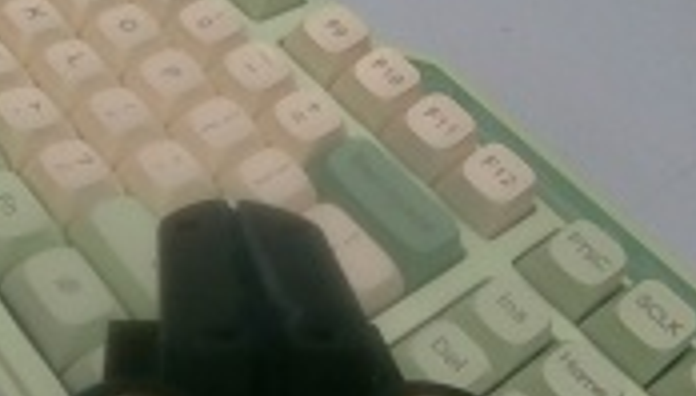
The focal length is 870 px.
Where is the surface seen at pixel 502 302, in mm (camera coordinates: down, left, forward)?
(22, -31, 193)

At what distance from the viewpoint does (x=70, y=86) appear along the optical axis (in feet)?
0.65

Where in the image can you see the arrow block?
(234,226)

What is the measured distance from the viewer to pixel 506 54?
330 mm

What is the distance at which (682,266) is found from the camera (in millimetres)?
227

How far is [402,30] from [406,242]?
0.14 meters

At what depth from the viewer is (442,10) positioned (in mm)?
335

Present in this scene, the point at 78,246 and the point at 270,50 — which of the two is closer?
the point at 78,246

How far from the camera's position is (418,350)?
0.592 ft

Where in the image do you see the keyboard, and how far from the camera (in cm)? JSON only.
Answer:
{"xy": [78, 30], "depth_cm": 21.8}

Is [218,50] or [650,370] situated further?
[218,50]

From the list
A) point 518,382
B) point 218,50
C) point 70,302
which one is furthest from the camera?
point 218,50

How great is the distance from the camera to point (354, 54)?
23.1 centimetres

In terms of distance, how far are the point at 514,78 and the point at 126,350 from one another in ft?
0.83

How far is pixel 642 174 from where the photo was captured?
0.31 metres

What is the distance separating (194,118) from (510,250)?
79 millimetres

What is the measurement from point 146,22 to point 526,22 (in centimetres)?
17.4

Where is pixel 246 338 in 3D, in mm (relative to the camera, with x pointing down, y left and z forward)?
(13, 10, 83)

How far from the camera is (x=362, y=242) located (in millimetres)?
193
